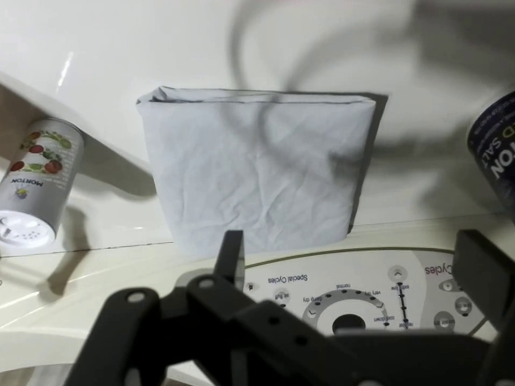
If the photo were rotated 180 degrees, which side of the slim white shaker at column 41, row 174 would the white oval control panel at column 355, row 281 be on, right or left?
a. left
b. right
a. left

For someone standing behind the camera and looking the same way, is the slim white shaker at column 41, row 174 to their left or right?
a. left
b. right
a. left

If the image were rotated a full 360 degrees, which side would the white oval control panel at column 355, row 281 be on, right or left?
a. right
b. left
a. right

